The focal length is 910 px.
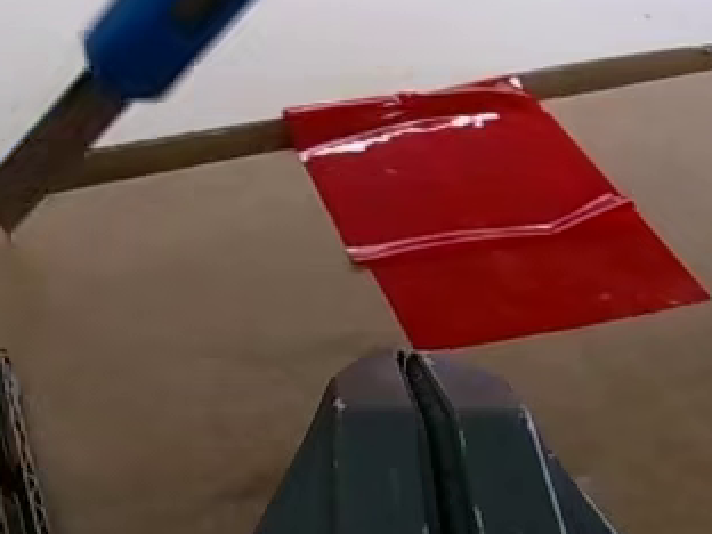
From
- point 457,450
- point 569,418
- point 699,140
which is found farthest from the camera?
point 699,140

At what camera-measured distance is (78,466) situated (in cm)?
9.7

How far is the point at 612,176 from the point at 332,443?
8.4cm

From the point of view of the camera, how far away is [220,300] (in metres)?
0.117

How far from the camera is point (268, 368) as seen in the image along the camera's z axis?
10.9cm

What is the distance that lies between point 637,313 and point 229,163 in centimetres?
6.2

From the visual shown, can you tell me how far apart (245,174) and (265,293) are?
23 mm

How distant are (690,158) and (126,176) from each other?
8.8 cm

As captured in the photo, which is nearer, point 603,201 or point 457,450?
point 457,450

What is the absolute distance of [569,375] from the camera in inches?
4.44

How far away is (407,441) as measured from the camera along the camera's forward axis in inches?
2.88

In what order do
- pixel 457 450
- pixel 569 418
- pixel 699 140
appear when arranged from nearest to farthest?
pixel 457 450, pixel 569 418, pixel 699 140

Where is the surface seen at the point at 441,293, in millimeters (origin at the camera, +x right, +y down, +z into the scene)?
(11, 4, 121)

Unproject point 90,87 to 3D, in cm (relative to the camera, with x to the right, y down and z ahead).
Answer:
(-3.7, -2.5, 12.5)

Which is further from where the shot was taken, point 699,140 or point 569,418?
point 699,140

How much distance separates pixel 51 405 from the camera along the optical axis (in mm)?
103

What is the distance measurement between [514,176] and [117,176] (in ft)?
0.195

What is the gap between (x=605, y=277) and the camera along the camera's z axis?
0.125m

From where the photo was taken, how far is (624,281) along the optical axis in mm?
125

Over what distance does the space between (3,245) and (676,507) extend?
0.300 feet

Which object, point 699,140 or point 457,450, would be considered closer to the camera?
point 457,450

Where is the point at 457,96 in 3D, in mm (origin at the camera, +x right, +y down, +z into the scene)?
(17, -28, 151)

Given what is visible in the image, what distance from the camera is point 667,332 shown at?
119mm
